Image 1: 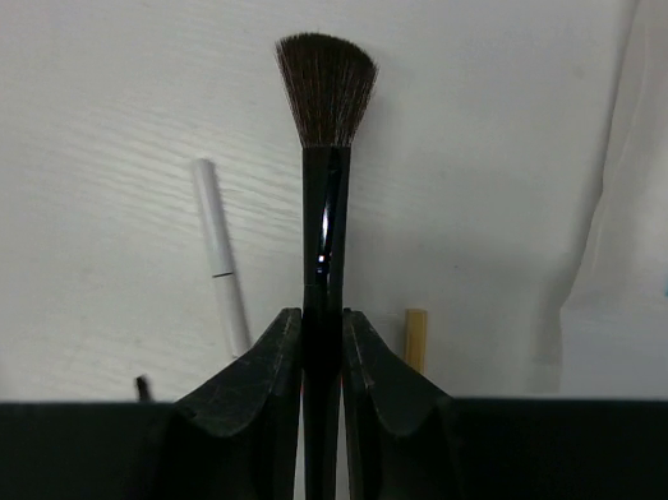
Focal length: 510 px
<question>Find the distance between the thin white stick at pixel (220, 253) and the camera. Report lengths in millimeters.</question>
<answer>~172 mm</answer>
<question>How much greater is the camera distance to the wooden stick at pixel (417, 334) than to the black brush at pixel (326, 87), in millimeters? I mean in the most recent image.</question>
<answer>~32 mm</answer>
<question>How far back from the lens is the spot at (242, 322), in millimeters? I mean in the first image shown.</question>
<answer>~172 mm</answer>
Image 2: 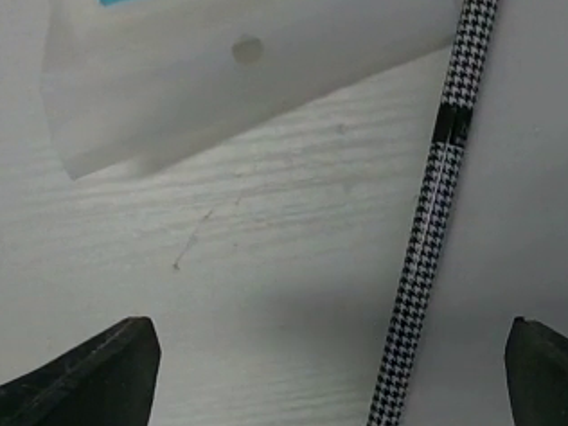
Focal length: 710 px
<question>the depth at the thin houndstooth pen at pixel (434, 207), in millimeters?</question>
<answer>~194 mm</answer>
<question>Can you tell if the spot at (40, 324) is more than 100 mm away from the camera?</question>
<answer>Yes</answer>
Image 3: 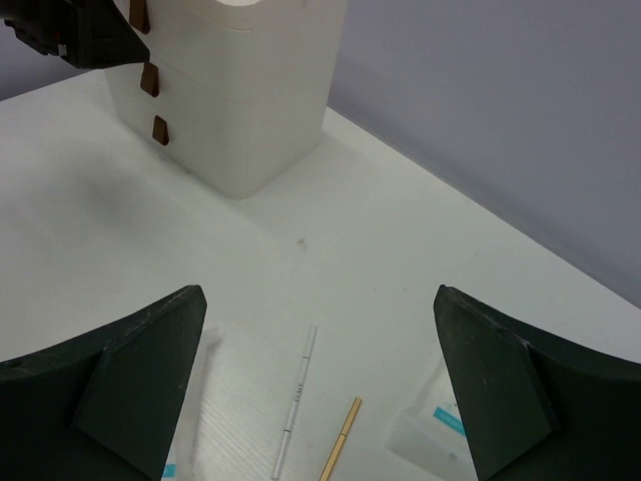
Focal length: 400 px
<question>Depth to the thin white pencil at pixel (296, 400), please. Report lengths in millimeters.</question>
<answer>~384 mm</answer>
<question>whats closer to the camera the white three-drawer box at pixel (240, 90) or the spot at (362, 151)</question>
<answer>The white three-drawer box at pixel (240, 90)</answer>
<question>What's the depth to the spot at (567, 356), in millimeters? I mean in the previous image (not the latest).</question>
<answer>~112 mm</answer>
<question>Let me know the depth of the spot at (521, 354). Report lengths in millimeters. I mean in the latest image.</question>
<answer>~83 mm</answer>
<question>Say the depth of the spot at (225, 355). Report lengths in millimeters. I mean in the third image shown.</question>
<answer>~401 mm</answer>
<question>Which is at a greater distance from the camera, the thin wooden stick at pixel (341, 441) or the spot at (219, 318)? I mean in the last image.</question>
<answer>The spot at (219, 318)</answer>
